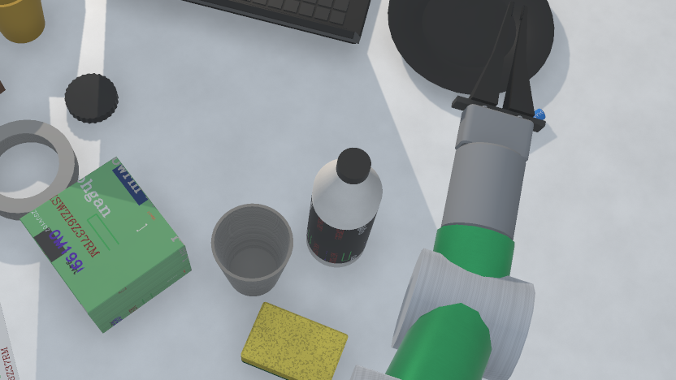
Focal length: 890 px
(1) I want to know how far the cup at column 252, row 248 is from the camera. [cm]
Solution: approximately 95.4 cm
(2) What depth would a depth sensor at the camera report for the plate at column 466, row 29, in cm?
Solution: approximately 107.6 cm
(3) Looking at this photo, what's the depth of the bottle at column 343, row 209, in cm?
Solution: approximately 81.0 cm
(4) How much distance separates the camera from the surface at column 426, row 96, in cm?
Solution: approximately 104.3 cm
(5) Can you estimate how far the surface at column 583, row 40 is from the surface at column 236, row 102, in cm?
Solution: approximately 43.4 cm
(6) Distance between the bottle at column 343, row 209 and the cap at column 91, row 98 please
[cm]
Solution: approximately 35.7 cm
